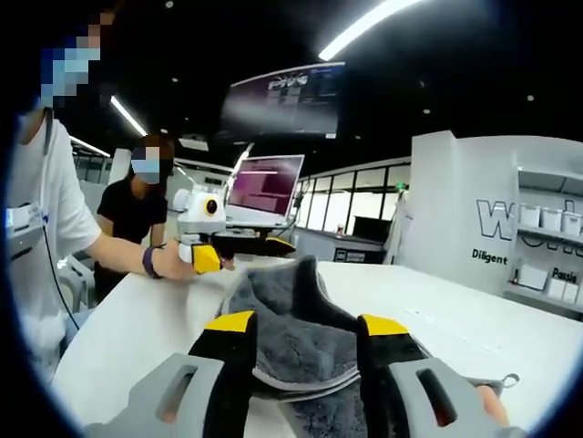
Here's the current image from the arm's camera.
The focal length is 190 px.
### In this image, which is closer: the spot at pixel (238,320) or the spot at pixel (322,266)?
spot at pixel (238,320)

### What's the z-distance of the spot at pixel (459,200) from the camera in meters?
1.95

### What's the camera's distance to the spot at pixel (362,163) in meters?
4.44

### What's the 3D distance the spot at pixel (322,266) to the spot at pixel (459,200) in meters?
2.44

